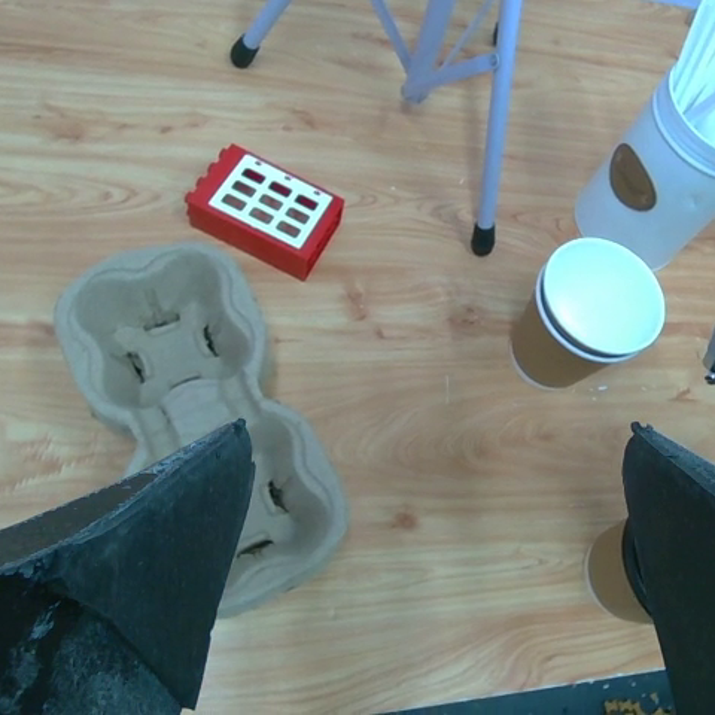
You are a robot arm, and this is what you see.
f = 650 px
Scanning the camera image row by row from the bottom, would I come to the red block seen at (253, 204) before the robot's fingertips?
No
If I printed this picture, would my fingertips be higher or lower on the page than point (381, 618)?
Higher
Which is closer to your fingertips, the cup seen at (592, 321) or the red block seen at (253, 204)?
The cup
